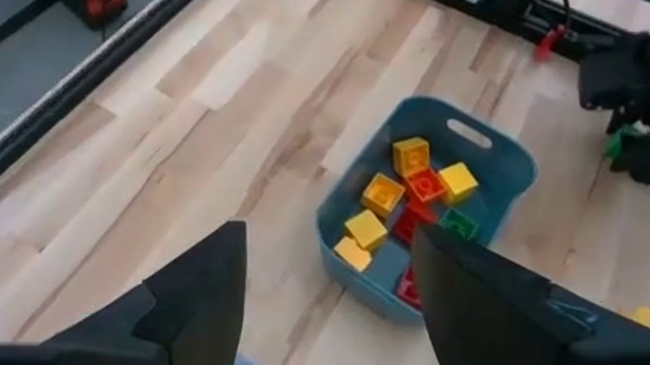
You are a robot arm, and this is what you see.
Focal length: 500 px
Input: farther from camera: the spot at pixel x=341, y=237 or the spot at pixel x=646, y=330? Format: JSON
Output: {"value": "spot at pixel x=341, y=237"}
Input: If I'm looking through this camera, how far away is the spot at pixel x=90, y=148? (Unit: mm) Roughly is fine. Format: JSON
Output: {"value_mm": 517}
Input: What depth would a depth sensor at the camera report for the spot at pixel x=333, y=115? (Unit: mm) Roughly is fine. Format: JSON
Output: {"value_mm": 579}
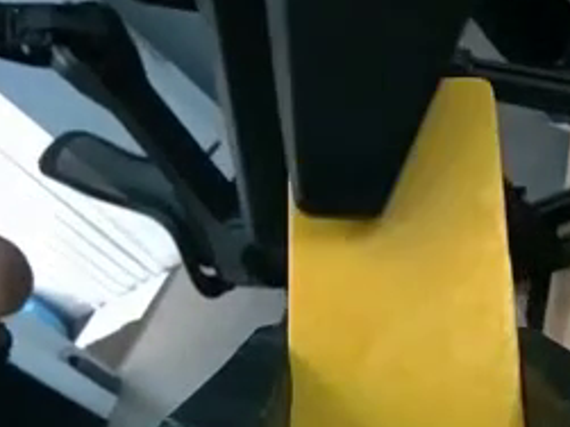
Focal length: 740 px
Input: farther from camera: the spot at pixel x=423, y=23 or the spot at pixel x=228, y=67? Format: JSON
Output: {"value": "spot at pixel x=228, y=67"}
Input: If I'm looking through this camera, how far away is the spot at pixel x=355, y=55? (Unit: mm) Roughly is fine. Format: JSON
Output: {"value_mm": 91}
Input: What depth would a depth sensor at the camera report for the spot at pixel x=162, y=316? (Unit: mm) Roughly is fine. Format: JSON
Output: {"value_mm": 3865}
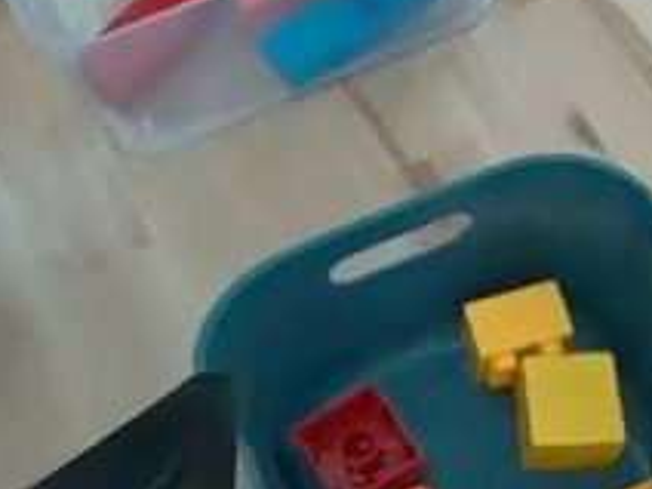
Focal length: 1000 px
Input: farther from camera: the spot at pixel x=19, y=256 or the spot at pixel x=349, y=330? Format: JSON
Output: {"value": "spot at pixel x=19, y=256"}
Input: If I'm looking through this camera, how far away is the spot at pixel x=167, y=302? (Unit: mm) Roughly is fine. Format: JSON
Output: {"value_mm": 381}
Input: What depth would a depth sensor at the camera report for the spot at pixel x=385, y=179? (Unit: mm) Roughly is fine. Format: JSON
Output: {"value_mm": 397}
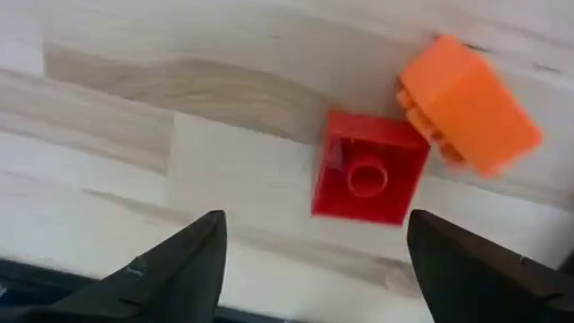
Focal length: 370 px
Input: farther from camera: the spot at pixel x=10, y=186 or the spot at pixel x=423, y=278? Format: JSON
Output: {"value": "spot at pixel x=10, y=186"}
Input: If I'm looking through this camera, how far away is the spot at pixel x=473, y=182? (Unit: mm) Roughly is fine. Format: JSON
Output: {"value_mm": 147}
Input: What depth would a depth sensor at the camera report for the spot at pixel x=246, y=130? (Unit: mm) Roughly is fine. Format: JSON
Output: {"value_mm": 142}
